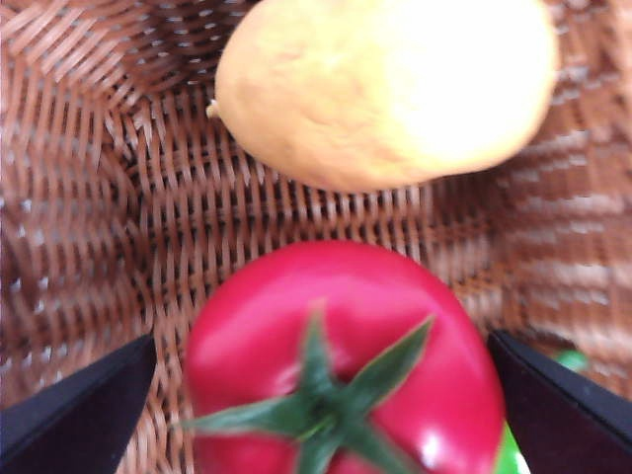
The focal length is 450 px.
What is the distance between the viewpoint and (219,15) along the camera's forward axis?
143 millimetres

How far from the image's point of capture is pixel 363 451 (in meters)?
0.096

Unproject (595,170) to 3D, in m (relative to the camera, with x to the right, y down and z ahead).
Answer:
(0.077, -0.019, 0.128)

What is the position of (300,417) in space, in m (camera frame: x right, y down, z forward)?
(-0.005, 0.039, 0.097)

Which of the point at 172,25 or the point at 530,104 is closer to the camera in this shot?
the point at 530,104

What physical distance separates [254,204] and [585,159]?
10.9 centimetres

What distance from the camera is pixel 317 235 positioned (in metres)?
0.172

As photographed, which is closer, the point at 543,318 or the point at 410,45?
the point at 410,45

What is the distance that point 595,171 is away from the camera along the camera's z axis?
5.04 inches

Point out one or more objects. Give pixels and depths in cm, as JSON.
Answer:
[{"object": "orange-yellow fruit", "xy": [390, 83], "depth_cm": 10.5}, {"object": "tomato", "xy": [341, 366], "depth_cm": 9.8}]

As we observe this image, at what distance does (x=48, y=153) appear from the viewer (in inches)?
5.45

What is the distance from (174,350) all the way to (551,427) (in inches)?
5.05

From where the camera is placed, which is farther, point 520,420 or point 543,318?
point 543,318

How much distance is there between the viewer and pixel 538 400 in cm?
9.6

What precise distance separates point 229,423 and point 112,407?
0.029m

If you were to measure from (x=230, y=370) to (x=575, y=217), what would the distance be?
0.109m

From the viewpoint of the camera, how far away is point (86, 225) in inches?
5.80

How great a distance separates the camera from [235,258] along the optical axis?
170mm
